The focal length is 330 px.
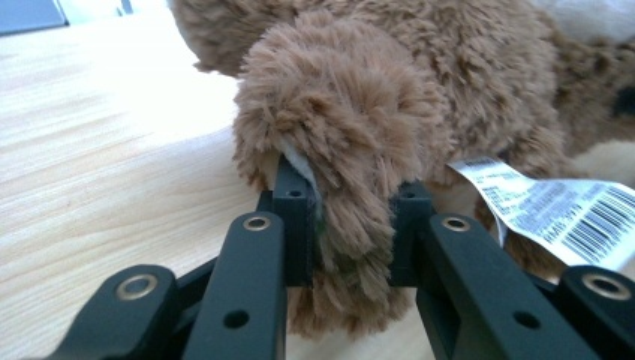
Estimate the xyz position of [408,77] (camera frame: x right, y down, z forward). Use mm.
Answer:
(27, -31, 96)

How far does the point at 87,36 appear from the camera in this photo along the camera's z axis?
1.092 feet

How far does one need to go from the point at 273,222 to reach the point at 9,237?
8.15 inches

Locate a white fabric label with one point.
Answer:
[556, 210]

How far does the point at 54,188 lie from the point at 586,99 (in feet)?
1.082

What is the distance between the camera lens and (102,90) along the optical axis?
0.281 meters

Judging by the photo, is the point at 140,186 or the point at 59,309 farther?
the point at 140,186

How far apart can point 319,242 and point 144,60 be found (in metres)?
0.314

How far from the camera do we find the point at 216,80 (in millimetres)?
306

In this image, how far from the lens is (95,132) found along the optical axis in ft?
0.817

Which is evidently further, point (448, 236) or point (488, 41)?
point (488, 41)

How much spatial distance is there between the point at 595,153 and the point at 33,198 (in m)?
0.440

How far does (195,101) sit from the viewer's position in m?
0.284

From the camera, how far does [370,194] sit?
3.32 inches

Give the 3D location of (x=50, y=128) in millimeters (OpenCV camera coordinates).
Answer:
(-205, -40, 247)

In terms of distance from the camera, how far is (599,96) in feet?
0.588

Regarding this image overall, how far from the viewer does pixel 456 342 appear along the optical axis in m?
0.064

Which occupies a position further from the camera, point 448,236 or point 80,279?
point 80,279
